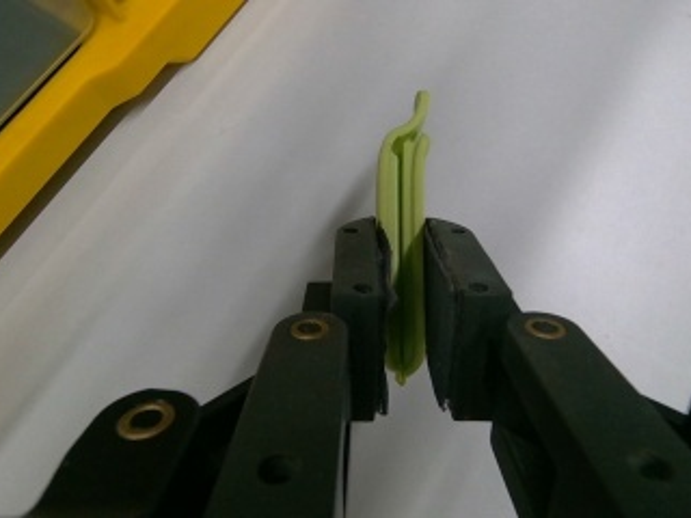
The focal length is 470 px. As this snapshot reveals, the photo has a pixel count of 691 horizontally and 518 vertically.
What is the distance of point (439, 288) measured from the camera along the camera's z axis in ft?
0.283

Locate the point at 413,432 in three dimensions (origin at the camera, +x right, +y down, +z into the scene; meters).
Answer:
(0.019, 0.048, 0.129)

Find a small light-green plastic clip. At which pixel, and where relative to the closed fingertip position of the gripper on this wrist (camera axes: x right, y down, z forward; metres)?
(404, 229), offset (-0.003, -0.008, -0.014)

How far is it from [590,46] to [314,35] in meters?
0.102

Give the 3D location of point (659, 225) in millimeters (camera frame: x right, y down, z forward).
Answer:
(98, -10, 141)

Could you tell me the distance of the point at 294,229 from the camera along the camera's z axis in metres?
0.153

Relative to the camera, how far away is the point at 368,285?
3.23 inches

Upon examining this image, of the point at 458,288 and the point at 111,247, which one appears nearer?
the point at 458,288

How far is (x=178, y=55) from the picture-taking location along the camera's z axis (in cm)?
17.0

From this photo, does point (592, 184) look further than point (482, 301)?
Yes

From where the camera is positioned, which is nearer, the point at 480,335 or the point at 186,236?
the point at 480,335

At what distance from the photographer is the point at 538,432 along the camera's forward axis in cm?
6.1

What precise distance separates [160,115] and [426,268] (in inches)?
4.94

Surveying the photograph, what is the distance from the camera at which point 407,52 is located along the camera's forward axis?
0.171 m

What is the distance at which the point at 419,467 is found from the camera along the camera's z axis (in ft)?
0.415

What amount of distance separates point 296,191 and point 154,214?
0.048 metres

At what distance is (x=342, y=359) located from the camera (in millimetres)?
68
